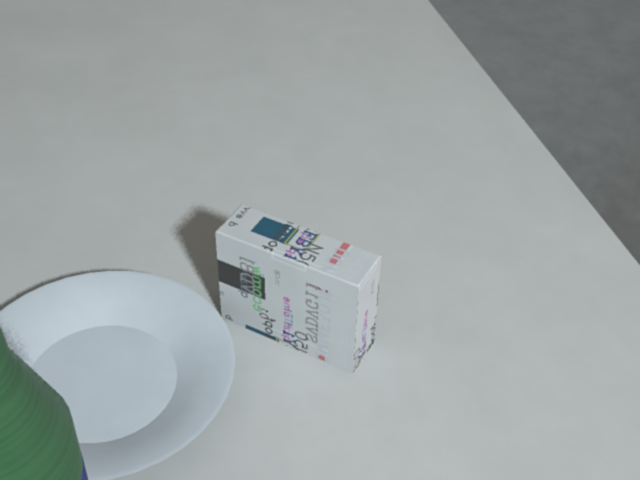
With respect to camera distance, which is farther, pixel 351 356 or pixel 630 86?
pixel 630 86

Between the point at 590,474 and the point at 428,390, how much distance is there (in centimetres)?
9.8

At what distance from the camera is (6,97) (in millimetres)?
746

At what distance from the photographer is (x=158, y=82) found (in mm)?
767

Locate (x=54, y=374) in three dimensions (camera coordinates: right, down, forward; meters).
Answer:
(-0.151, 0.076, 0.531)

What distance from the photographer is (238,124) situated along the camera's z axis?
0.724m

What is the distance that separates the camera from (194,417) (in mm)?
498

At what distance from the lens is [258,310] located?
1.798ft

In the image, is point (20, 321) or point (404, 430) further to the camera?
point (20, 321)

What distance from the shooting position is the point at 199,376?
523 mm

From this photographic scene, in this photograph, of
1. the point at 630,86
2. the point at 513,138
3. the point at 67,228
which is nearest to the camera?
the point at 67,228

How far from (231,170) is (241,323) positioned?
0.155m

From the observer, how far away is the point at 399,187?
67.0 cm

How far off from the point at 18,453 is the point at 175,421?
18.9 cm

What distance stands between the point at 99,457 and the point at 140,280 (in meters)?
0.125

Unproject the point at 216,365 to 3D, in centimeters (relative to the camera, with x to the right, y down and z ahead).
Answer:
(-5.8, 7.0, 52.5)

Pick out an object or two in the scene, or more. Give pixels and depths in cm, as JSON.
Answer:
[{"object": "box", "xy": [298, 286], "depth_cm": 51.7}]

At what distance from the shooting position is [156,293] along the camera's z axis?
1.859 feet
